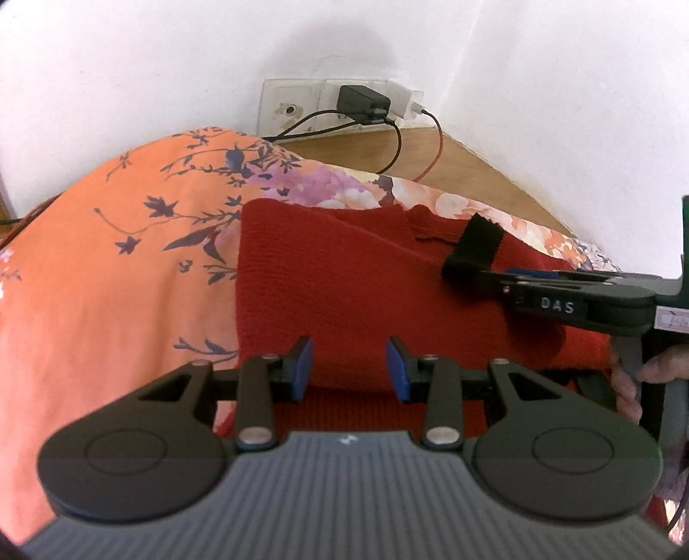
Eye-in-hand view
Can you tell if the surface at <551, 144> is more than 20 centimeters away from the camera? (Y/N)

Y

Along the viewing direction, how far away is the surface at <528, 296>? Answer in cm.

17.7 centimeters

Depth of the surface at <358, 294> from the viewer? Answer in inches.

8.8 inches

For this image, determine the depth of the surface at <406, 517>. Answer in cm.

3.9 centimeters

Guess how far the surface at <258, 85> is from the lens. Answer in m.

0.340 meters

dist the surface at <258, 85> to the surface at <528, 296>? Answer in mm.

368 millimeters

